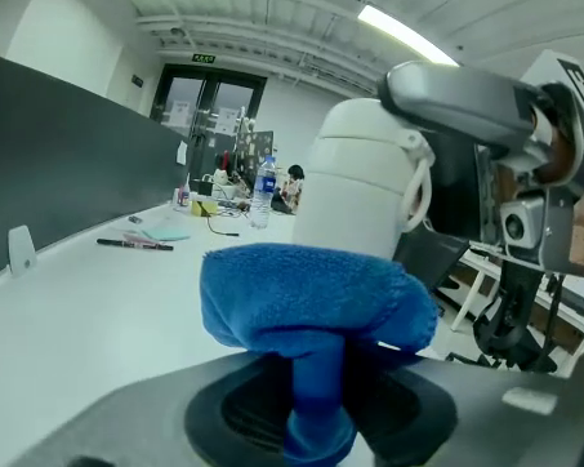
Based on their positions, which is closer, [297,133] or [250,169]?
[250,169]

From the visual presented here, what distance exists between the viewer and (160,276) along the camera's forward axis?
0.25m

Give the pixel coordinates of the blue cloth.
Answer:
(311, 296)

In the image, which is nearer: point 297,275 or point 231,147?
point 297,275

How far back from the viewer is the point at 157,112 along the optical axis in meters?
2.92

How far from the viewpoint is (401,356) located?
7.3cm

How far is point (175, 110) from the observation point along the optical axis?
9.855 feet

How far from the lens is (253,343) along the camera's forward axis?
0.08 metres

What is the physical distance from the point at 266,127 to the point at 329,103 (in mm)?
1217

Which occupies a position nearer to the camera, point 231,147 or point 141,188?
point 141,188

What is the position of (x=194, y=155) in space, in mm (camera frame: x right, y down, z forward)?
(-1754, -1406, 3251)

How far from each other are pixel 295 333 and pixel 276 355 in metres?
0.02

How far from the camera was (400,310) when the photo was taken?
0.259 feet

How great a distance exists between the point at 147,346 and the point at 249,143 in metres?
1.19

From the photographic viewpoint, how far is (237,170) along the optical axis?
1.28m

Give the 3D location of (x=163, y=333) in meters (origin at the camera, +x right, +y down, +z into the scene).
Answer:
(-0.131, 0.097, 0.163)

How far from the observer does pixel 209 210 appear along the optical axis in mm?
644

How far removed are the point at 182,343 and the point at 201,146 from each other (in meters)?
3.80
